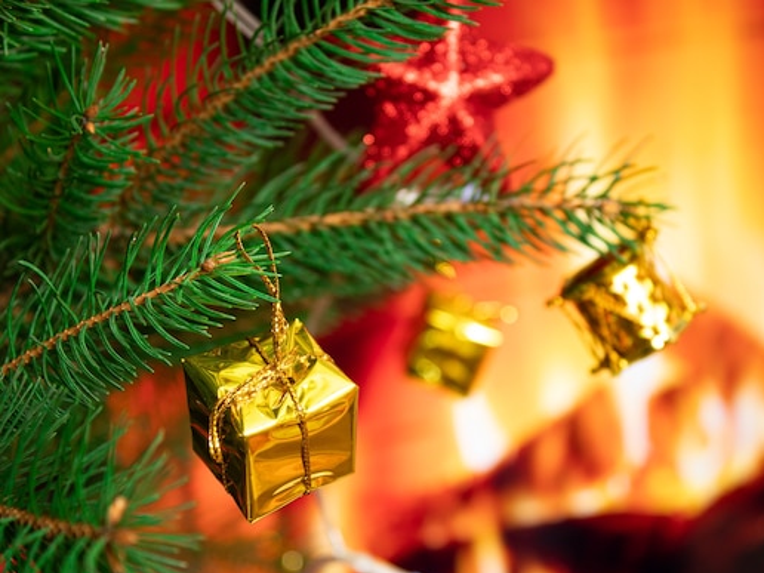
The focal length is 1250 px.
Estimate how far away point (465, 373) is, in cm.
32.6
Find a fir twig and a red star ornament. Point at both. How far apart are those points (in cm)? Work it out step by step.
Fir twig: pixel (428, 212), depth: about 23.5 cm
Red star ornament: pixel (447, 96), depth: about 25.2 cm
Gap across the image: about 2.5 cm
Depth gap = 25.2 - 23.5 = 1.7 cm
Distance = sqrt(gap across the image^2 + depth gap^2) = sqrt(2.5^2 + 1.7^2) = 3.0 cm
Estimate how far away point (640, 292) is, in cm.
23.7
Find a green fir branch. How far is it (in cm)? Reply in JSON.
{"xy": [433, 218], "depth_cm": 23.5}
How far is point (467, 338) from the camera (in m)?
0.325
